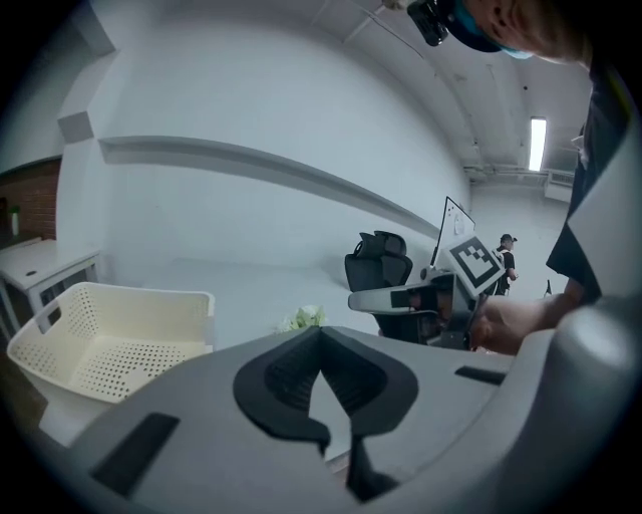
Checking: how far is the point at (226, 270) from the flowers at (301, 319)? 57.1 cm.
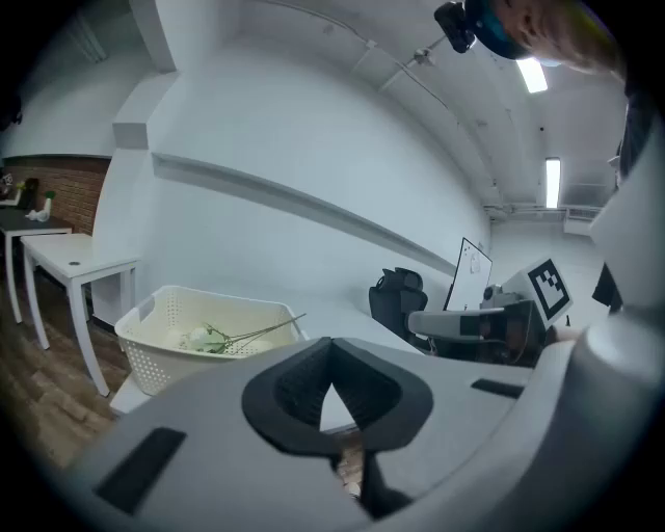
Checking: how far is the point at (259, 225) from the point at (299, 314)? 76.3 cm.
